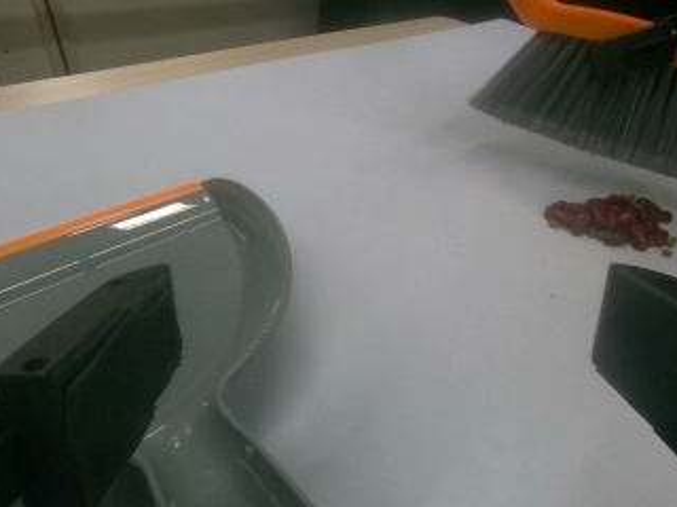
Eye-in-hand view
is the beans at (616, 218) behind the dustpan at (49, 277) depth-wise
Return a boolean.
True
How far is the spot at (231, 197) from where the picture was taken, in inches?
9 in.
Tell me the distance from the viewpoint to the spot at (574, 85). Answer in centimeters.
28 cm.
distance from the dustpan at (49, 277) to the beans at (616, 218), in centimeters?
31 cm.
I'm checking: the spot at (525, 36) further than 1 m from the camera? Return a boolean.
False
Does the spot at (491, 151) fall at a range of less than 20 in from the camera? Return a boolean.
True
